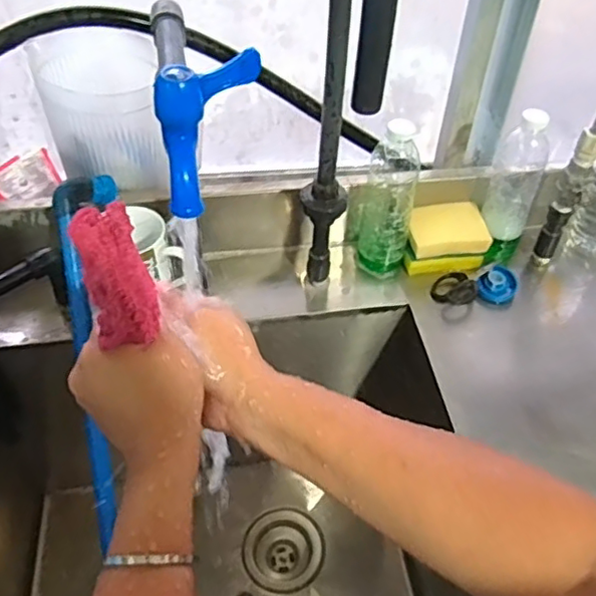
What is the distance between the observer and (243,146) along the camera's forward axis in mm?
868

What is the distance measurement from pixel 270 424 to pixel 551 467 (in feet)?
1.26

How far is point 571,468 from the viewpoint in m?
0.65

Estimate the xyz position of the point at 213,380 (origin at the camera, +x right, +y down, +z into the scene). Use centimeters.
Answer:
(-5.4, 5.3, 41.4)

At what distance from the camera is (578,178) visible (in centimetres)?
70.8

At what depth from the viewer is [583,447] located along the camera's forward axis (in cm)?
66.1

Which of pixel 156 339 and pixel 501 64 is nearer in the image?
pixel 156 339

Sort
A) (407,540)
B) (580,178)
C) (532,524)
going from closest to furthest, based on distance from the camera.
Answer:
(532,524) → (407,540) → (580,178)

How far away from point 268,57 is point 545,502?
2.071 ft

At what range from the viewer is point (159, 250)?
2.298 feet

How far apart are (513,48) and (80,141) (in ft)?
1.79

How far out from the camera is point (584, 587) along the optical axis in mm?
314

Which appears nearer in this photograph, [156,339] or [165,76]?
[165,76]

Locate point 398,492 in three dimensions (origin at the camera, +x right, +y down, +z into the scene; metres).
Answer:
(0.059, 0.111, 0.363)

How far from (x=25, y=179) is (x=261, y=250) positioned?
0.33 m

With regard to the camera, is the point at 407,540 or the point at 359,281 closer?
the point at 407,540

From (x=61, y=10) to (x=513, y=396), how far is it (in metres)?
0.66

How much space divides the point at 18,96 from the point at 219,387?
56.4 cm

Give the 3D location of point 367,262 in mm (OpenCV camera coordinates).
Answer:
(93, -49, 806)

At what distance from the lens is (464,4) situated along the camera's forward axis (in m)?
0.74

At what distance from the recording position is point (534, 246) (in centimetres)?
82.8

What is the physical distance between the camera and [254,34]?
2.447 feet

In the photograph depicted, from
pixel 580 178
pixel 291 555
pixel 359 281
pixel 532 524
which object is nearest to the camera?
pixel 532 524
